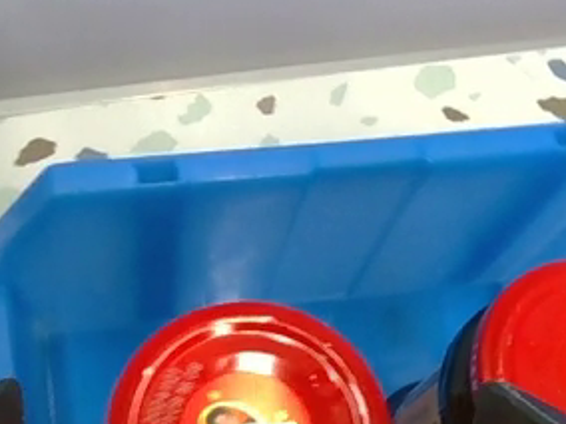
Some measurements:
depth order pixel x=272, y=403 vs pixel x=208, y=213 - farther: pixel x=208, y=213
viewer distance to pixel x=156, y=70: 427 mm
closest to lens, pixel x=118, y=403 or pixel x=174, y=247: pixel x=118, y=403
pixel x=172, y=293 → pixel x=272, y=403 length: 132 mm
